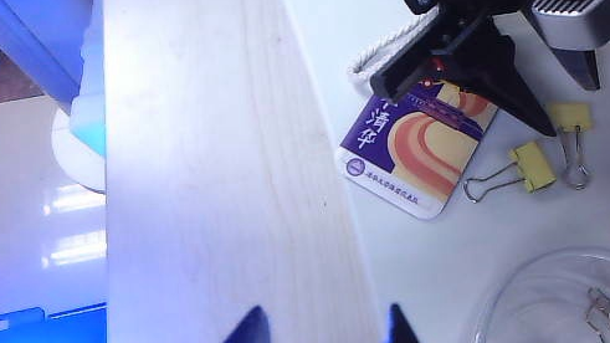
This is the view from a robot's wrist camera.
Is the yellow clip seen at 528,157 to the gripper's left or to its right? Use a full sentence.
The yellow clip seen at 528,157 is positioned to the gripper's right.

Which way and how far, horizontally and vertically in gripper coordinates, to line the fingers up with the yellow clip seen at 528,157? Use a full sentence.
The alignment correction needed for the yellow clip seen at 528,157 in the gripper frame is 86 mm right and 117 mm down.

